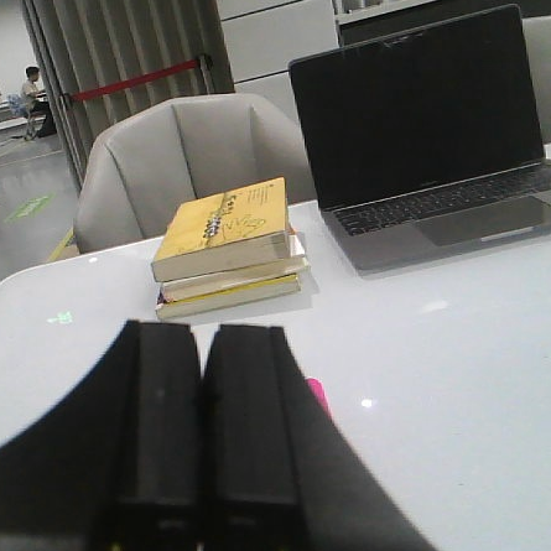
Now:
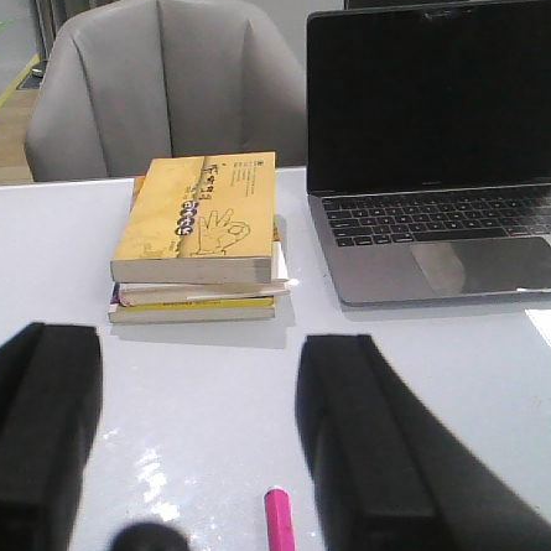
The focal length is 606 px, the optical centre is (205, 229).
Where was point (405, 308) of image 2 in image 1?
[415, 263]
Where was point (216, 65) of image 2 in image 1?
[230, 146]
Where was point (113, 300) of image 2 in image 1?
[159, 301]
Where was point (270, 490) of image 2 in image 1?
hidden
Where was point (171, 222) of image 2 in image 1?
[199, 232]
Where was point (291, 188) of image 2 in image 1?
[306, 213]
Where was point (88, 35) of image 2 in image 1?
[118, 140]
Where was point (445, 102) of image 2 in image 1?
[421, 111]
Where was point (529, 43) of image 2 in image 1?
[479, 50]
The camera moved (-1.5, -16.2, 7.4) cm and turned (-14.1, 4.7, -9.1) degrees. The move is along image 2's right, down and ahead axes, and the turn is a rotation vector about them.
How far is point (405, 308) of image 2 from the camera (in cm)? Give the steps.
Match in image 1: (415, 263)
Lens distortion: small
Without the rotation = (415, 263) rotated by (14.1, -4.7, 9.1) degrees = (366, 143)
Disparity in y = 143 - 308 = -165 px
Pixels from centre = 143 - 229 = -86 px
Depth = (focal length · move down - pixels from centre · move ahead) / disparity = (606 · (-16.2) - (-86) · 7.4) / (-165) = (-9817.2 - (-636.4)) / (-165) = -9180.8 / (-165) = 55.6 cm
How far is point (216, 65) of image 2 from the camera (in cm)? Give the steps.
Match in image 1: (230, 146)
Lens distortion: small
Without the rotation = (230, 146) rotated by (14.1, -4.7, 9.1) degrees = (206, -12)
Disparity in y = -12 - 65 = -77 px
Pixels from centre = -12 - 229 = -241 px
Depth = (focal length · move down - pixels from centre · move ahead) / disparity = (606 · (-16.2) - (-241) · 7.4) / (-77) = (-9817.2 - (-1783.4)) / (-77) = -8033.8 / (-77) = 104.3 cm
